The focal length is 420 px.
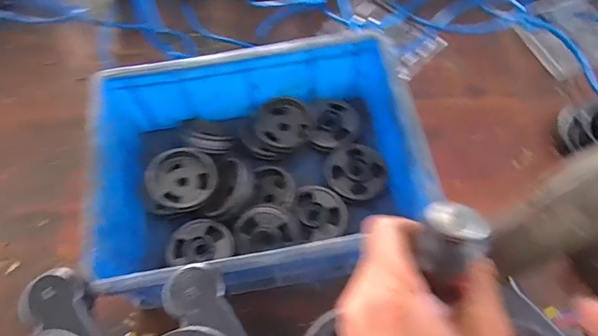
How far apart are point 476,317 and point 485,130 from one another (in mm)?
515

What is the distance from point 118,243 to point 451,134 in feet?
1.649

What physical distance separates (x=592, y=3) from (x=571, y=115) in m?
0.274

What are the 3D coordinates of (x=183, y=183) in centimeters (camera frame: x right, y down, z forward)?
(-16.5, 2.3, 59.9)

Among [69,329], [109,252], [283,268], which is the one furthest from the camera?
[283,268]

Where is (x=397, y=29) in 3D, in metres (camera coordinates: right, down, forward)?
(0.177, -0.249, 0.751)

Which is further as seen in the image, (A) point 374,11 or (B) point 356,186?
(A) point 374,11

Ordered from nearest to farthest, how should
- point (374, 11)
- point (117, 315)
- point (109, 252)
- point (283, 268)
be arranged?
point (109, 252), point (283, 268), point (117, 315), point (374, 11)

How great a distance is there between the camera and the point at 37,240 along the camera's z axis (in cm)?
63.0

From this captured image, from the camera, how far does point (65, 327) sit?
0.387 meters

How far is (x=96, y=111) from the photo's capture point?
1.777 feet

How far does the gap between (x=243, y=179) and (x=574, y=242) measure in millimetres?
414

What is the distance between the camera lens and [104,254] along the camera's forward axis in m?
0.477

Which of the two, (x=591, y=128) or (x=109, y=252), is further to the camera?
(x=591, y=128)

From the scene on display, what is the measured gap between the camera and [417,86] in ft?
2.486

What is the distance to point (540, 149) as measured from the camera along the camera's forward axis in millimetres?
655

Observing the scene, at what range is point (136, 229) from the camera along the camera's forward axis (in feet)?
1.914

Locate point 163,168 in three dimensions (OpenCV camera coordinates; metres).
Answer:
(-0.192, 0.001, 0.593)

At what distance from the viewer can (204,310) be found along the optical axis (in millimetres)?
383

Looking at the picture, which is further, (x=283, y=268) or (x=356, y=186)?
(x=356, y=186)

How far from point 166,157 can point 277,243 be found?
200mm

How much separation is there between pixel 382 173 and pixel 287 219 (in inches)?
6.38

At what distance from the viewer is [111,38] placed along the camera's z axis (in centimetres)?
75.4
